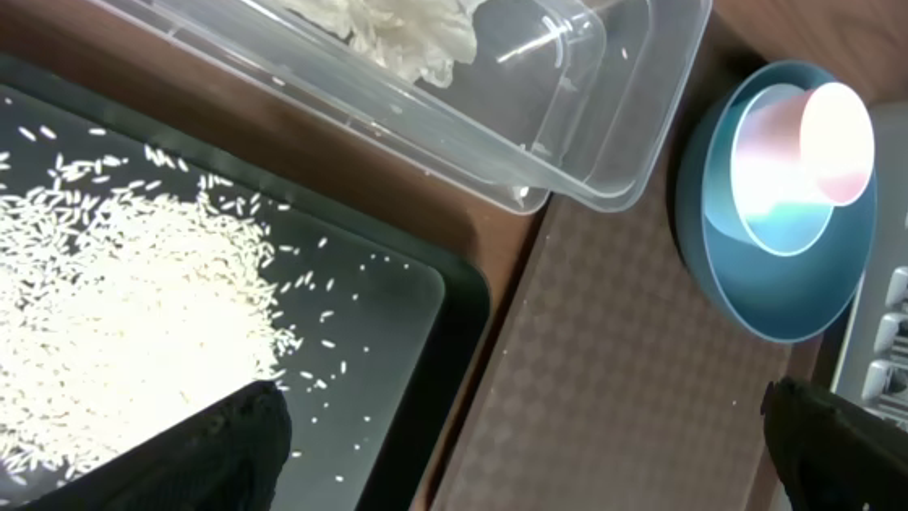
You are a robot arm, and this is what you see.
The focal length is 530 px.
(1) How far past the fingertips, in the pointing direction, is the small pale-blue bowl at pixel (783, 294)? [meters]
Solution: 0.274 m
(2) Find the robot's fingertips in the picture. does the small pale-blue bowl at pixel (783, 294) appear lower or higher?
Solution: higher
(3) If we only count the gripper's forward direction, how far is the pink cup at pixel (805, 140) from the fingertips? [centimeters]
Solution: 22.9 cm
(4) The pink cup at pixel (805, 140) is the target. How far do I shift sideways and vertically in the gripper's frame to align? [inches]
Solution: 6.6 in right / 0.9 in down
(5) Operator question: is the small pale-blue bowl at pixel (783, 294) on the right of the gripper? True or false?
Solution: true
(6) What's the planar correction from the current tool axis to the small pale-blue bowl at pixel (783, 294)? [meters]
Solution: 0.205 m right / 0.161 m down
